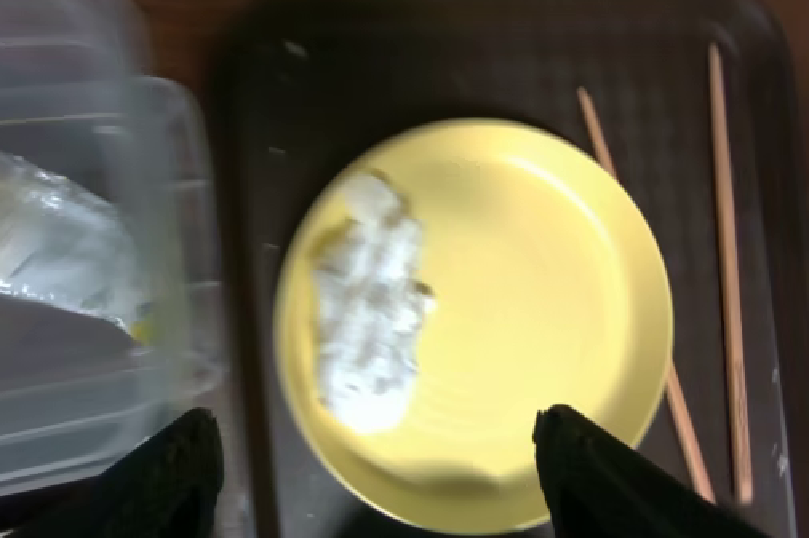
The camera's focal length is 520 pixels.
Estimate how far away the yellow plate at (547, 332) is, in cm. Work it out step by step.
Physical size ≈ 18.4 cm
Edges: (316, 452), (626, 193)
Apparent size = √((626 - 316)² + (452 - 193)²) = 404 px
Distance = focal length × physical size / apparent size = 520 × 18.4 / 404 = 23.7 cm
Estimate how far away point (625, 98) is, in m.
0.26
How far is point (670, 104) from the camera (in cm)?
26.8
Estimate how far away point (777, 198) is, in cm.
27.6
